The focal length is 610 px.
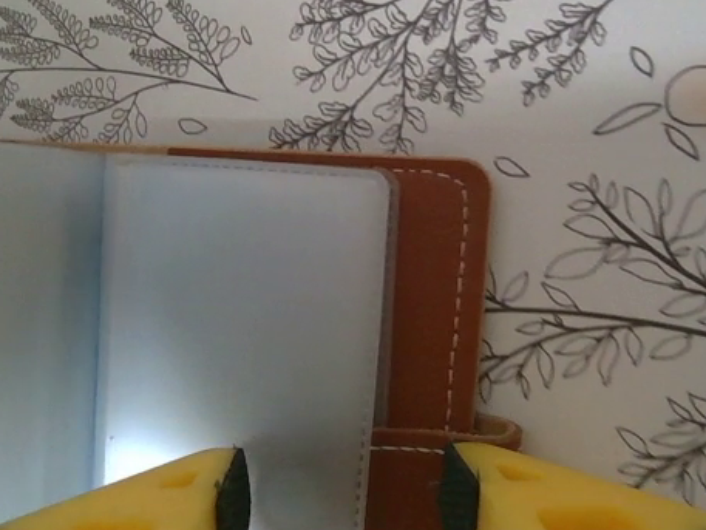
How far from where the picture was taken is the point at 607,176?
0.090 m

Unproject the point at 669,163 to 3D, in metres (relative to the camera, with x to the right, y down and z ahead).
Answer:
(0.046, -0.015, 0.087)

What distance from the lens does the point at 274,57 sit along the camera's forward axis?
0.357 ft

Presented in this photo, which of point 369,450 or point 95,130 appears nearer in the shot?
point 369,450

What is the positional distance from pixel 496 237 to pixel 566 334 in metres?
0.018

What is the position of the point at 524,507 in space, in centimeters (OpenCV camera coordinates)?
(2.0, 2.8, 7.1)

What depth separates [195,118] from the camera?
11.6 centimetres

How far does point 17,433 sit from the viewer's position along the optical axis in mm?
103

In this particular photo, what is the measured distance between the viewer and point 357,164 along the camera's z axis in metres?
0.103

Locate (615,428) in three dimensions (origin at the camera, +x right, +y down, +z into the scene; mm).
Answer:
(40, 25, 93)

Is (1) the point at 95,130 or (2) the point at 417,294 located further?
(1) the point at 95,130

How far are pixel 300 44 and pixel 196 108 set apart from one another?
0.080 ft

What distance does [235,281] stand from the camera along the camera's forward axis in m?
0.098

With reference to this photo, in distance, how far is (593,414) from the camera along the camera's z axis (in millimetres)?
94

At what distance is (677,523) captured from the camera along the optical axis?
0.219ft

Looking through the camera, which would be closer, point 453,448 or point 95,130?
point 453,448

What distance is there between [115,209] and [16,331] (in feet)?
0.086

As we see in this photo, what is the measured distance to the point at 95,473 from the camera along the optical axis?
113mm

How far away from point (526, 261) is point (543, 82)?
0.028m

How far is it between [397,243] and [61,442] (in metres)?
0.071

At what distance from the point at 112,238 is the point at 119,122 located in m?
0.031
